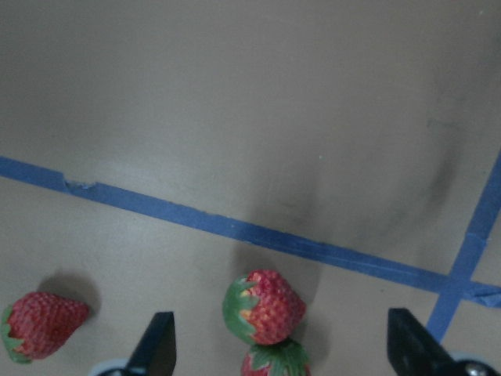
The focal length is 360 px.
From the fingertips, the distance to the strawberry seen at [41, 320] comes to 11.0 cm.
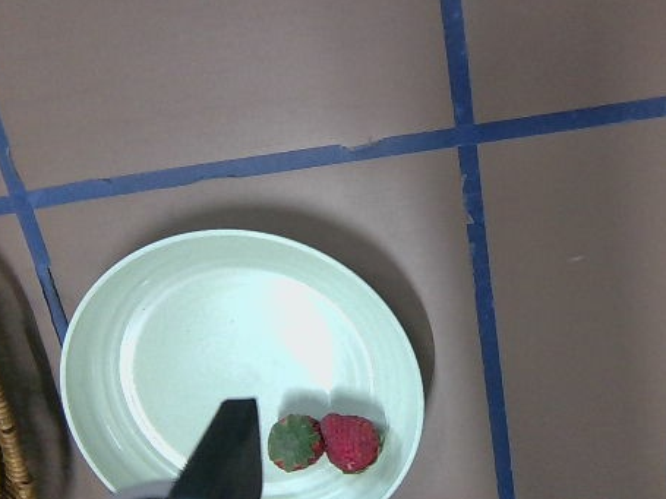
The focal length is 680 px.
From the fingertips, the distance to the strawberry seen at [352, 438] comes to 22.5 cm.
